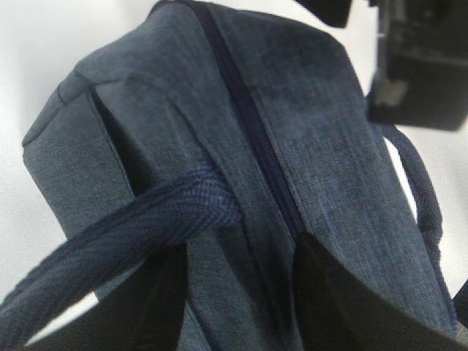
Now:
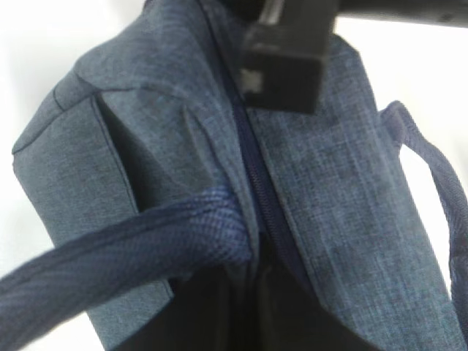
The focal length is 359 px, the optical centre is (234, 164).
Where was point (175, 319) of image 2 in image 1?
on the gripper
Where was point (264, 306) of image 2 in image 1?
on the gripper
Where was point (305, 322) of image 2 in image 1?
on the gripper
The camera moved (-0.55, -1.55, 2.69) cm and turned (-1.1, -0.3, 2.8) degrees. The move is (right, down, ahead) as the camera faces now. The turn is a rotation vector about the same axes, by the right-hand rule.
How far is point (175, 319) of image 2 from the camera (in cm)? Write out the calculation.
Match in image 1: it moves with the camera, so can't triangulate
Depth by eye: about 7.2 cm
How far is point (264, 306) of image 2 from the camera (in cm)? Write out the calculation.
Match in image 1: it moves with the camera, so can't triangulate
Depth by eye: about 7.7 cm
